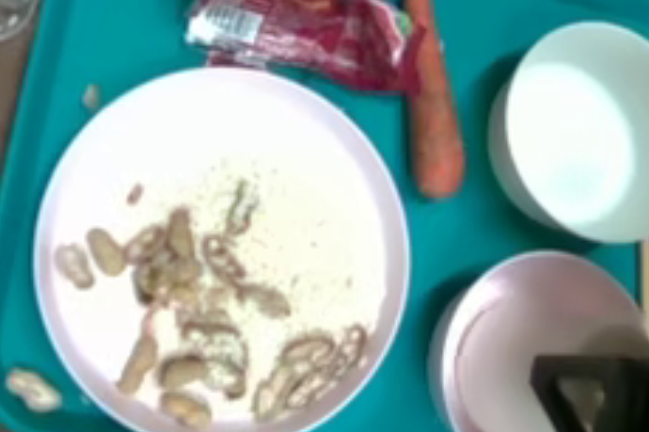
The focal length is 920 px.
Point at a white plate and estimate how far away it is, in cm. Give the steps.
Pixel: (210, 114)
Opposite edges: (35, 261), (407, 261)
Apparent span = 407 - 35 = 372 px
Actual span: about 18.5 cm
Depth = focal length * actual span / apparent span = 920 * 18.5 / 372 = 45.8 cm
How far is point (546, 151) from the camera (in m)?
0.502
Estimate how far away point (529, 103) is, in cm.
50.0
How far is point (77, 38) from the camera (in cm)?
46.8
